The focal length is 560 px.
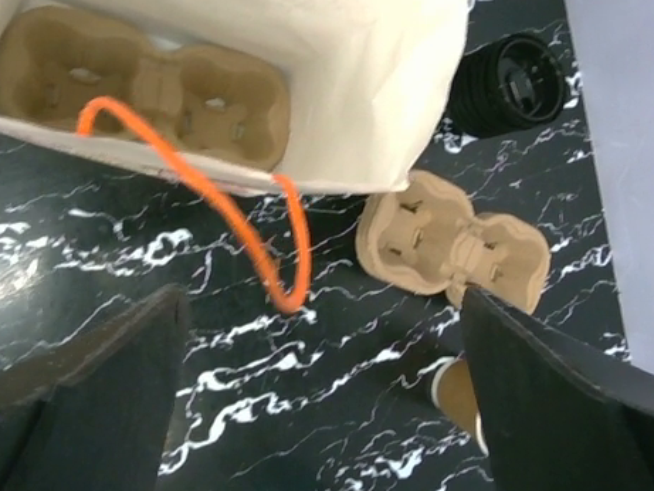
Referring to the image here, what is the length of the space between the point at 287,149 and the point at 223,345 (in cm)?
19.0

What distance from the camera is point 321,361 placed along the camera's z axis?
1.818ft

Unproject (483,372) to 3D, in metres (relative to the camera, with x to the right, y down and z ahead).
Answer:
(0.034, 0.028, 0.124)

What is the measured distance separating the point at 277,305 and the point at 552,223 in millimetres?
356

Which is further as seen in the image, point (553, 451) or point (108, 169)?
point (108, 169)

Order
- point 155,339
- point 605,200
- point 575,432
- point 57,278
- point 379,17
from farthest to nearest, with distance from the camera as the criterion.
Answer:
point 605,200 → point 57,278 → point 379,17 → point 155,339 → point 575,432

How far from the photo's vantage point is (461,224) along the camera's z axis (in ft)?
1.752

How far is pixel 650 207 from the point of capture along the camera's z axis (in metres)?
0.641

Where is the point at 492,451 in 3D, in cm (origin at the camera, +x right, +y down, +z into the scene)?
(3.5, 4.3, 11.8)

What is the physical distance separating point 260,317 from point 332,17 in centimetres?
28.3

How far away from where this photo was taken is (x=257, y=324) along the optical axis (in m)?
0.522

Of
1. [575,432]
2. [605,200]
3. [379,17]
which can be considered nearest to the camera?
[575,432]

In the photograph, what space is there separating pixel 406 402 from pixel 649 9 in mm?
485

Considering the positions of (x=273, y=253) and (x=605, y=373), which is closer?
(x=605, y=373)

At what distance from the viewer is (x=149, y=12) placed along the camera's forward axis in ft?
1.282

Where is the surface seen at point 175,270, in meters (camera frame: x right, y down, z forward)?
(-0.132, 0.021, 0.485)

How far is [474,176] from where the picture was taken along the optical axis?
610mm

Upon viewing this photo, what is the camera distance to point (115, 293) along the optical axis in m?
0.466

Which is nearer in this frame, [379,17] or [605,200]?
[379,17]

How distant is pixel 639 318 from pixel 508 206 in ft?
0.818

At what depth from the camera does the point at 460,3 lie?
263 mm

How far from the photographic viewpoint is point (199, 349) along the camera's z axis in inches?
19.75

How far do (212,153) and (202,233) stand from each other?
0.241 ft
